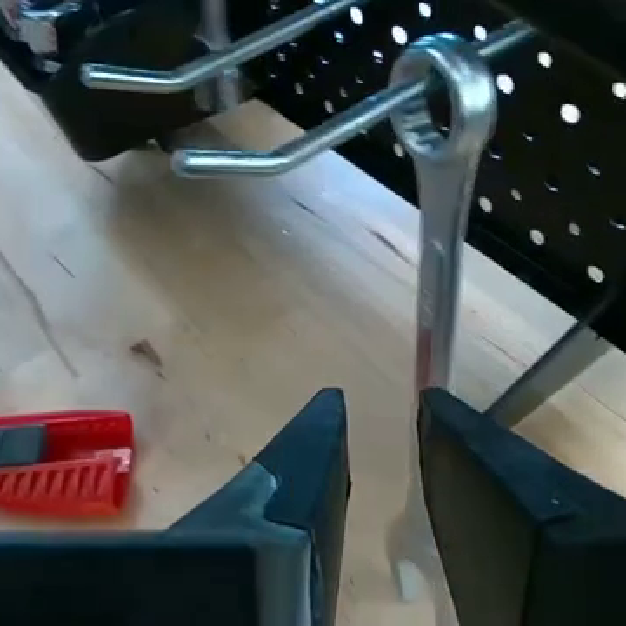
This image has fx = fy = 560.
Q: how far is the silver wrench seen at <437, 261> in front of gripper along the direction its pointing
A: 1.4 cm.
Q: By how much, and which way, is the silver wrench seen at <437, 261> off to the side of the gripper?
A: Right 1.1 cm.
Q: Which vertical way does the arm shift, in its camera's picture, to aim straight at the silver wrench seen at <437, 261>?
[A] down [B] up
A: B
